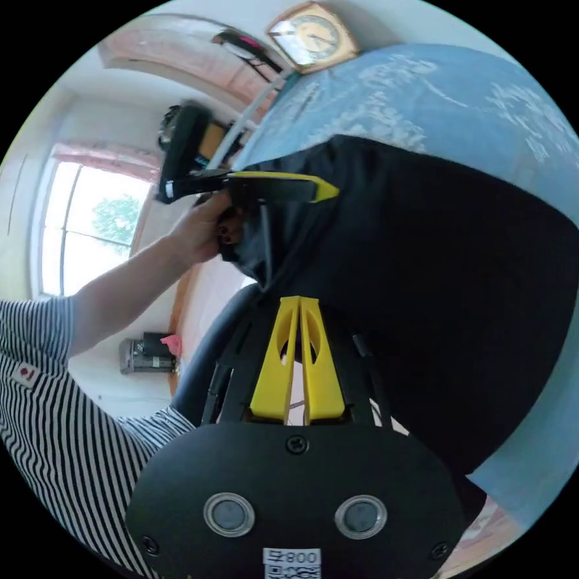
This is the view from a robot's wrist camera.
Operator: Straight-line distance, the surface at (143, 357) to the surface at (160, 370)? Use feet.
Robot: approximately 1.8ft
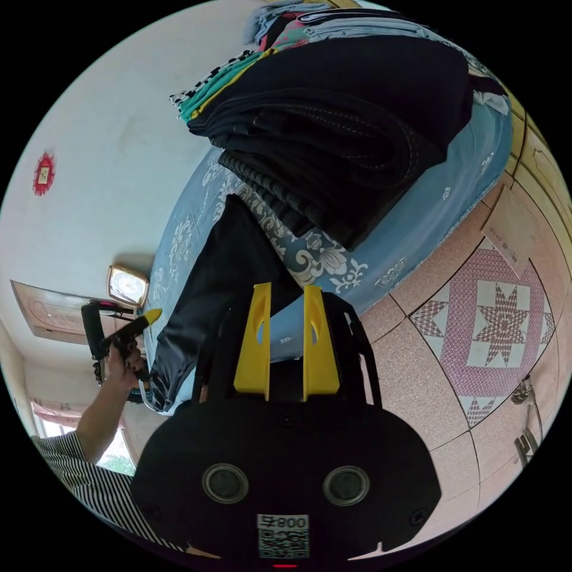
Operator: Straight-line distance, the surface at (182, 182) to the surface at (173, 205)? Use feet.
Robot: approximately 0.8ft
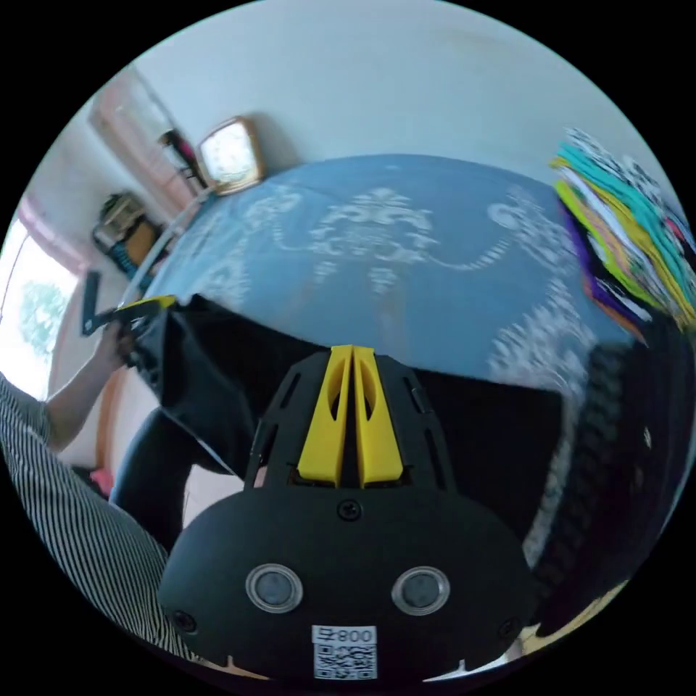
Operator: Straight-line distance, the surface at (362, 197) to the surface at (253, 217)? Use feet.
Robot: approximately 1.8ft
